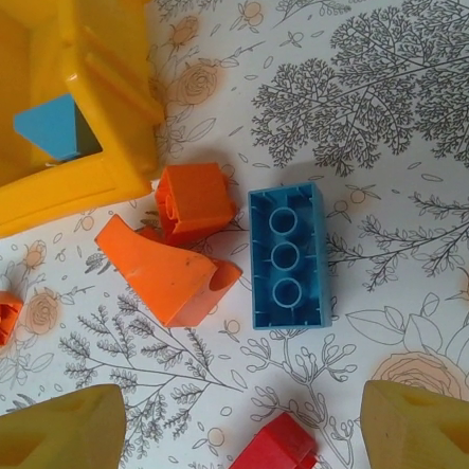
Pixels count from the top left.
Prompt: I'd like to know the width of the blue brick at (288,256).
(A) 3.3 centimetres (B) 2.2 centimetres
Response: A

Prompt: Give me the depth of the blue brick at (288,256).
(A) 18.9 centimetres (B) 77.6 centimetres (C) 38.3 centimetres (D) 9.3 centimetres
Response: A

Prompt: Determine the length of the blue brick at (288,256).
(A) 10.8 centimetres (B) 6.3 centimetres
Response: B

